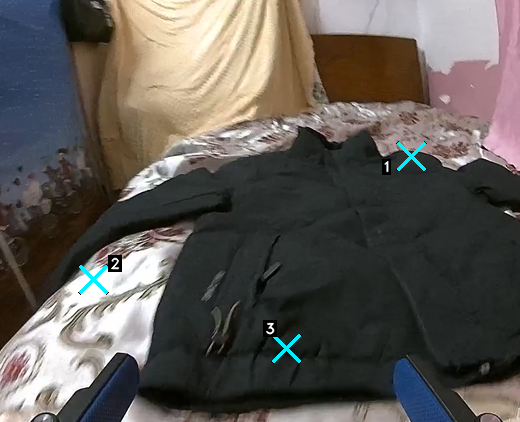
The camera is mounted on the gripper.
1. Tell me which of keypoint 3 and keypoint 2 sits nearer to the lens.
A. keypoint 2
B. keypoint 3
B
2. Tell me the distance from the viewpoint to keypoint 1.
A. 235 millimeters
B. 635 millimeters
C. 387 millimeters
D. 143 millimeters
B
